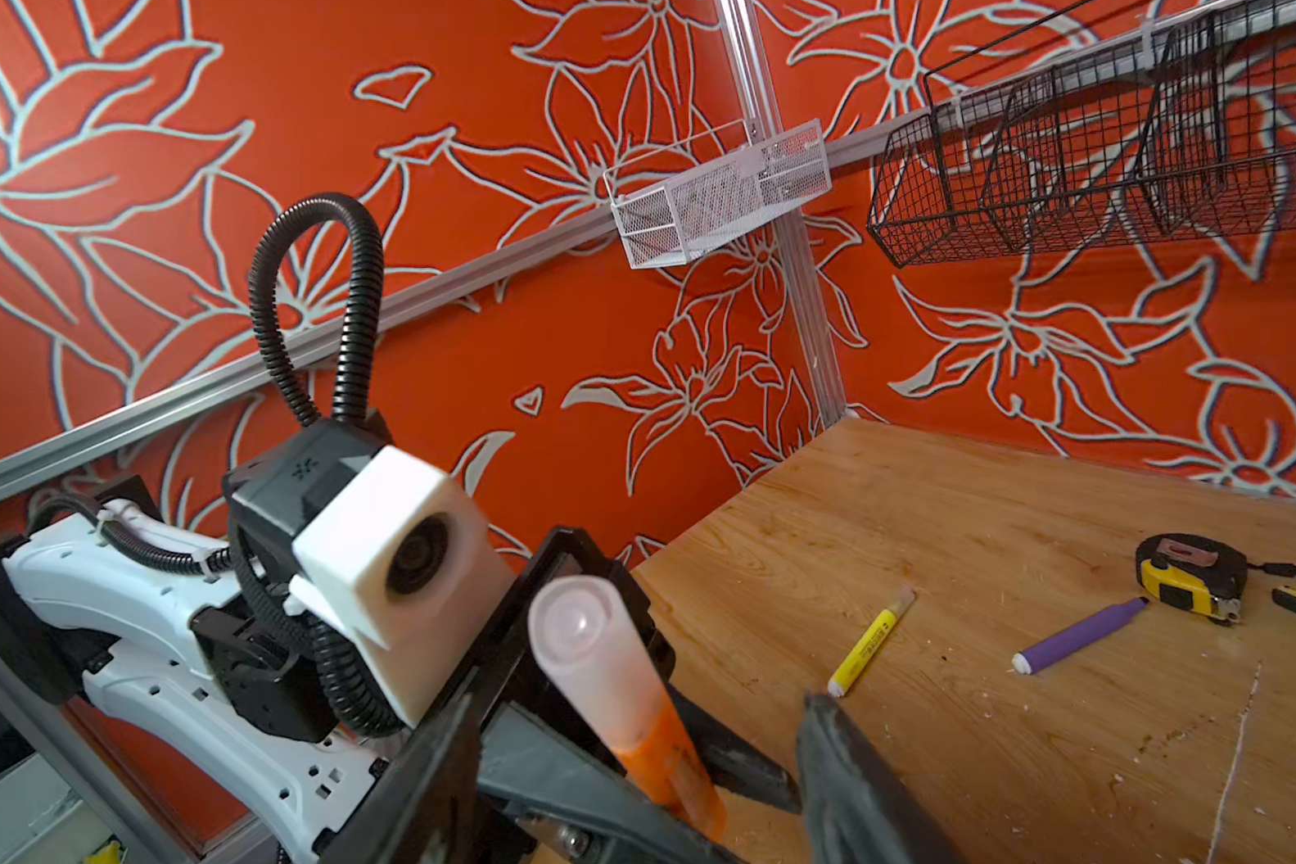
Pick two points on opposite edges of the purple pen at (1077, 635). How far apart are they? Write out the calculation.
Physical size: about 12.6 cm
Edge pixels: (1015, 668), (1147, 600)
Size in the image = sqrt((1147 - 1015)^2 + (668 - 600)^2) = 148 px
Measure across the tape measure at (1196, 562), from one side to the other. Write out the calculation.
Physical size: about 6.4 cm
Edge pixels: (1179, 609), (1206, 537)
Size in the image = sqrt((1206 - 1179)^2 + (609 - 537)^2) = 77 px
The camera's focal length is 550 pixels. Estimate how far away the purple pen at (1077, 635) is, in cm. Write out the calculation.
Depth = focal length * physical size / size in the image = 550 * 12.6 / 148 = 46.8 cm
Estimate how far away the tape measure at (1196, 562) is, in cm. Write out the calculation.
Depth = focal length * physical size / size in the image = 550 * 6.4 / 77 = 45.7 cm
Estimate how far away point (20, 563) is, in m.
0.33
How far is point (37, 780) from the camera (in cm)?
66.3
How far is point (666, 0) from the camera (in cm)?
74.8
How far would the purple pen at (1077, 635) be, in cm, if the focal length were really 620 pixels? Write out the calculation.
Depth = focal length * physical size / size in the image = 620 * 12.6 / 148 = 52.8 cm
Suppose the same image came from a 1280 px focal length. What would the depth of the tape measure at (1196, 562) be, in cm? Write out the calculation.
Depth = focal length * physical size / size in the image = 1280 * 6.4 / 77 = 106.4 cm
